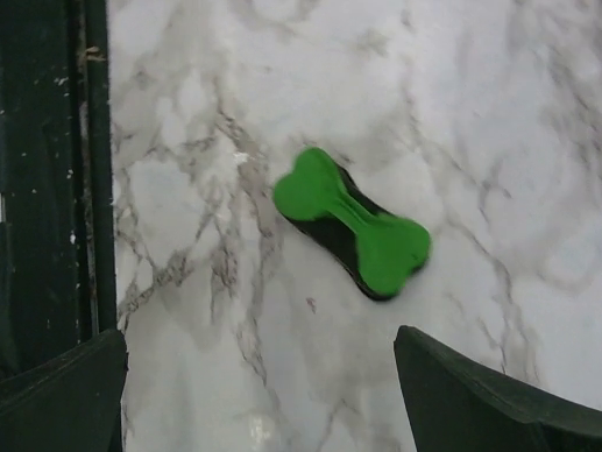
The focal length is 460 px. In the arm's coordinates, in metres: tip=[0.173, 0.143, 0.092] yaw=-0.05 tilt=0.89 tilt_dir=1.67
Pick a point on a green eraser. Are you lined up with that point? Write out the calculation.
Green eraser: at (382, 247)
Where the gripper would land if it went straight down: (295, 319)
Error right in the image ~ 0.041 m
Error up in the image ~ 0.034 m
Image right, in the arm's axes = (cos(yaw), sin(yaw)) = (cos(-0.05), sin(-0.05)) = (0.999, -0.050)
Image up, in the arm's axes = (-sin(yaw), cos(yaw)) = (0.050, 0.999)
Move = error right * image right + error up * image up = 0.041 * (0.999, -0.050) + 0.034 * (0.050, 0.999) = (0.043, 0.032) m
New position = tip + move = (0.173, 0.143) + (0.043, 0.032) = (0.216, 0.175) m
Distance to move = sqrt(0.043**2 + 0.032**2) = 0.054 m
Lined up (within 0.02 m)? 0.054 >= 0.02, so no
